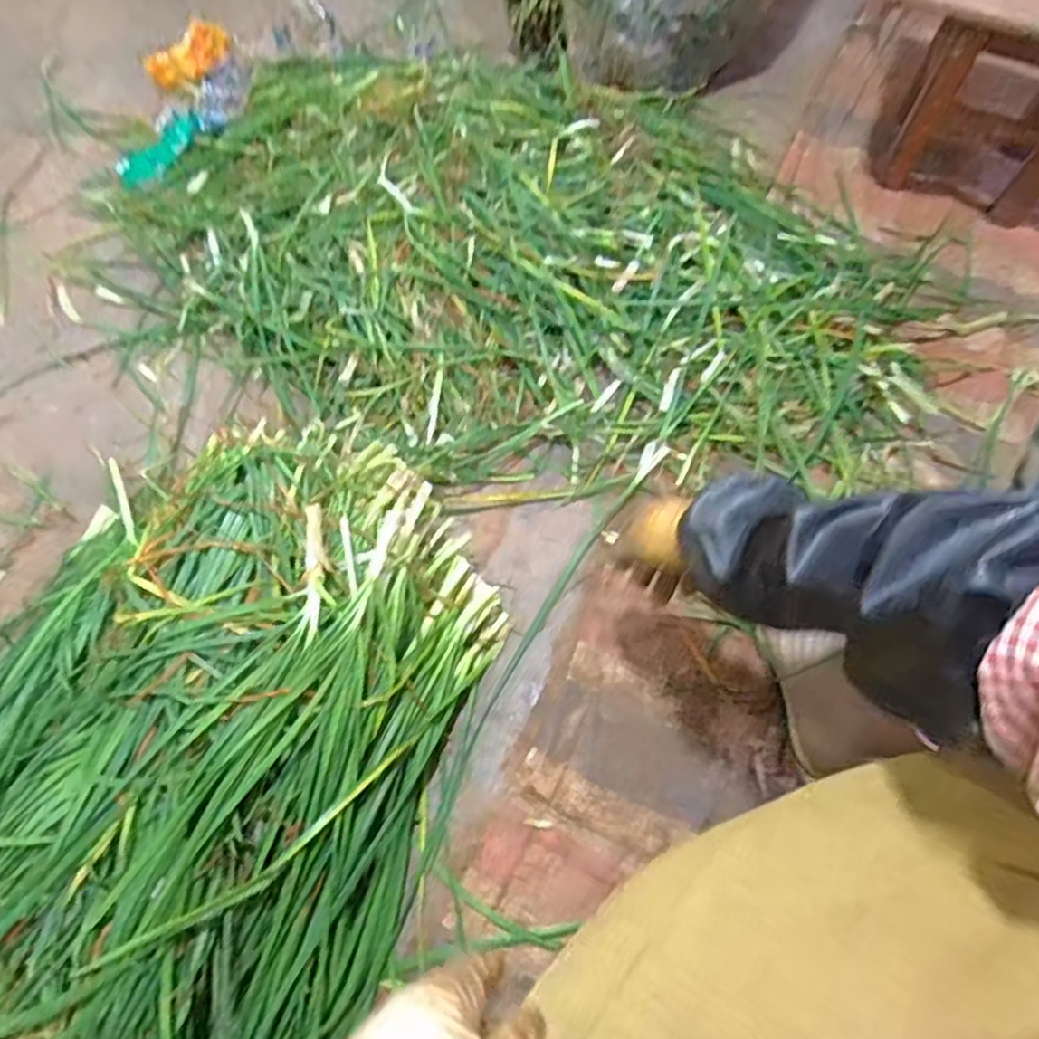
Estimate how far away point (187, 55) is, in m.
1.198
